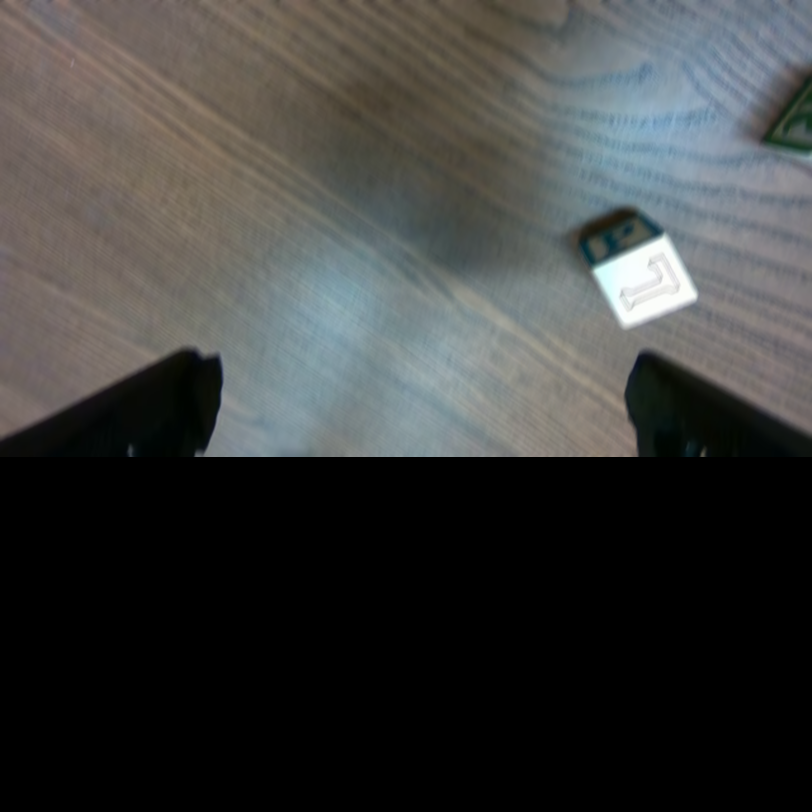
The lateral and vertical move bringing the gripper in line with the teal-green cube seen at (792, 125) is 139 millimeters to the right and 41 millimeters up.
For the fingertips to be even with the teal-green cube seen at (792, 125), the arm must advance 78 millimeters.
